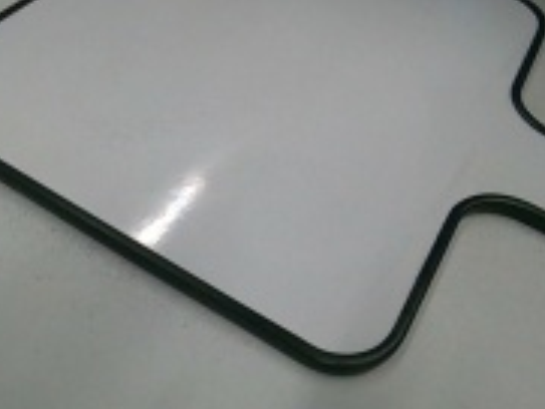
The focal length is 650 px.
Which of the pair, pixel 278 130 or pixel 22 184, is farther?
pixel 278 130

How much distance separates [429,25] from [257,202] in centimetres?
12.0

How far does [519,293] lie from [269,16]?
0.428 feet

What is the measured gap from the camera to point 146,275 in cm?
16.3

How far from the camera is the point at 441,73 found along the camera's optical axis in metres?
0.24

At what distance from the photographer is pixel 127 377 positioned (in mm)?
145

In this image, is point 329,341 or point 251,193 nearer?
point 329,341

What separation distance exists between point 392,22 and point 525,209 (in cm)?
9.4

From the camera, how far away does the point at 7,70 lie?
19.9 centimetres

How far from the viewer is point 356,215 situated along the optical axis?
0.19 meters

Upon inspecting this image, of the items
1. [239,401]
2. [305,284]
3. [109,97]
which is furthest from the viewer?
[109,97]

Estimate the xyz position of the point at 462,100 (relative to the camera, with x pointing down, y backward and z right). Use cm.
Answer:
(-3.6, -23.2, 6.4)

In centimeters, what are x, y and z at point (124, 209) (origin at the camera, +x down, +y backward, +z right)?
(0.1, -17.3, -4.0)

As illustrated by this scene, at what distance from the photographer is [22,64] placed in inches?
7.94

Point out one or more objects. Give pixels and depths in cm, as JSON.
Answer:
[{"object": "board", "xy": [233, 91], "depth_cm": 21.2}]

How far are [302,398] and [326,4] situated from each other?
0.16 metres

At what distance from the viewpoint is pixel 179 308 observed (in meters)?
0.16

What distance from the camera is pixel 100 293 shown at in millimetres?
157
